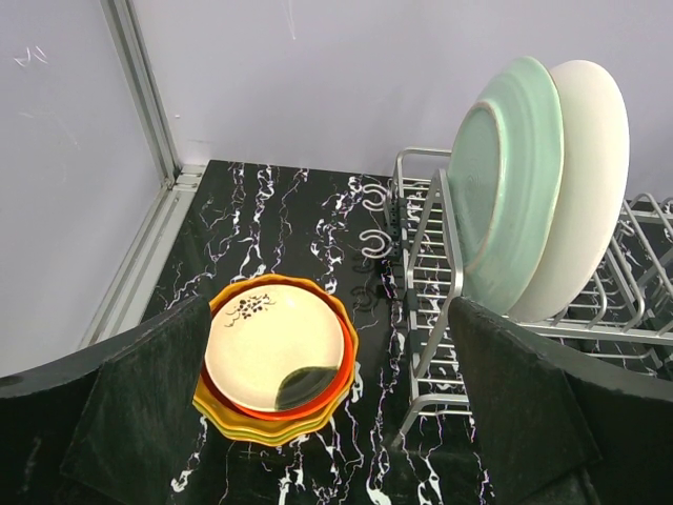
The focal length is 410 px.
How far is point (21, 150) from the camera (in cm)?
42.3
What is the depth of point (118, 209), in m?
0.618
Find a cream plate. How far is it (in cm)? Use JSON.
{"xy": [584, 179], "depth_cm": 23.2}
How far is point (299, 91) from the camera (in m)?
0.639
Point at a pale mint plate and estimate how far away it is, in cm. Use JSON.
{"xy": [505, 189], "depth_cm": 25.7}
